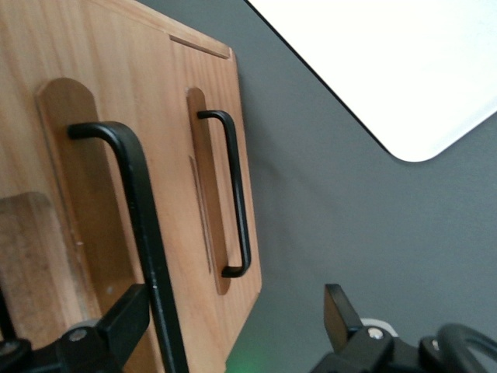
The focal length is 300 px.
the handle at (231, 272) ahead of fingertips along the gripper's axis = 14.9cm
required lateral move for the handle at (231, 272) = left
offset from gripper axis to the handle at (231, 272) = 1.2cm left, 5.5cm down
